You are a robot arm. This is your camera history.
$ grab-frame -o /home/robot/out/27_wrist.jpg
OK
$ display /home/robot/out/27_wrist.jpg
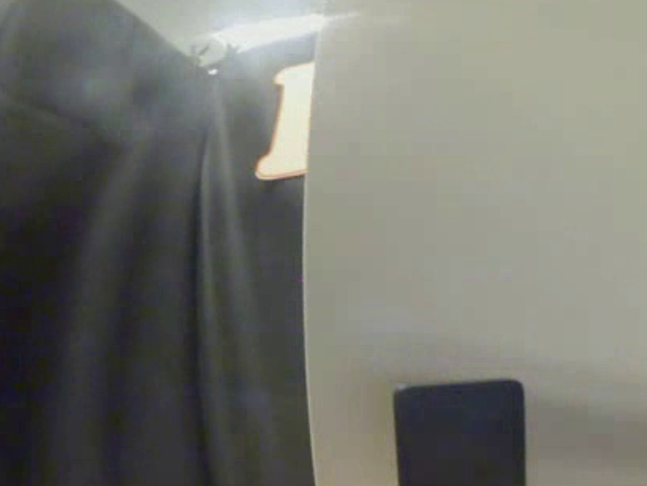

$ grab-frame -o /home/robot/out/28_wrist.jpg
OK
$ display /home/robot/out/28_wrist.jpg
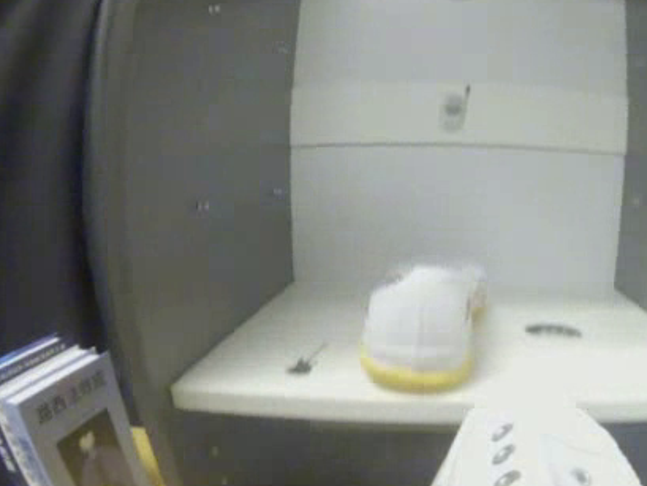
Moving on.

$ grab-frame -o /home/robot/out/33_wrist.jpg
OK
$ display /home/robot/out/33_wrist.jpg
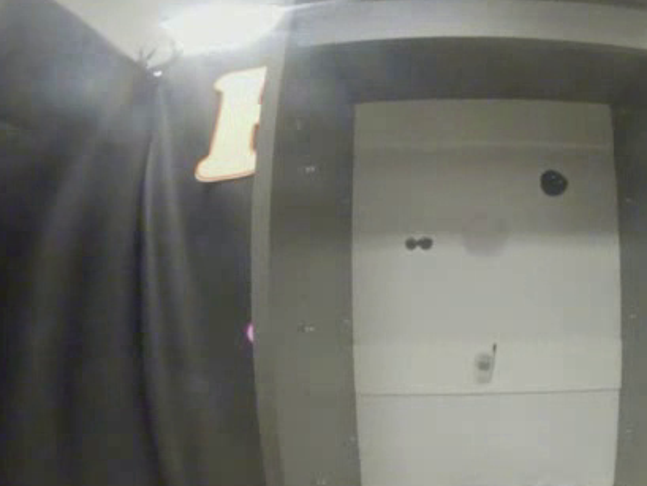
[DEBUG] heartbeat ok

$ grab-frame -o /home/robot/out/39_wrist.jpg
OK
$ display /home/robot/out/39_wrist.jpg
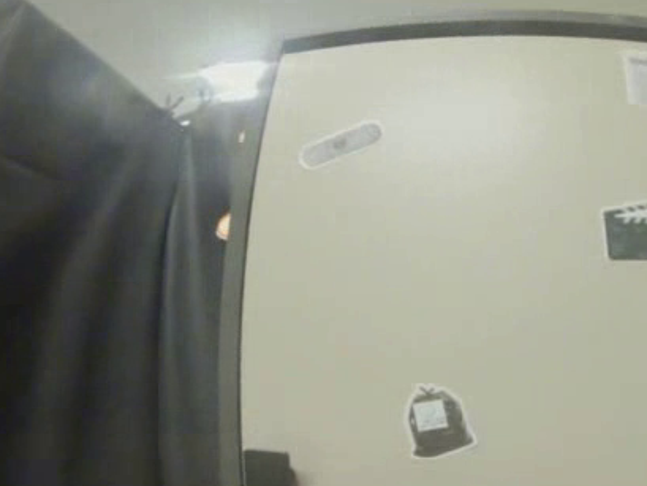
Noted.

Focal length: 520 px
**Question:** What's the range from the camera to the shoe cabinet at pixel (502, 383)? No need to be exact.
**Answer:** 27 centimeters.

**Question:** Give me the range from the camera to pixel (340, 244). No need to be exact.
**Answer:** Approximately 33 centimeters.

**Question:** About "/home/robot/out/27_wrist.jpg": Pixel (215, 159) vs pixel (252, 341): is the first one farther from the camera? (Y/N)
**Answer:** Y

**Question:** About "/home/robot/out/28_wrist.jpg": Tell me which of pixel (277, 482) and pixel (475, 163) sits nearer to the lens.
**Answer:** Pixel (277, 482) is closest.

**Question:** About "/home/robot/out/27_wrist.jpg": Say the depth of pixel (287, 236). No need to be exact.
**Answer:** Around 90 centimeters.

